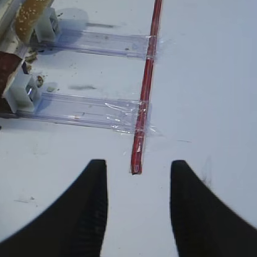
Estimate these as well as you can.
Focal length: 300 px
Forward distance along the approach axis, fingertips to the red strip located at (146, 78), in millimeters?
About 253 mm.
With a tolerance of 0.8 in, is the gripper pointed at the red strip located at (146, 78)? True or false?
False.
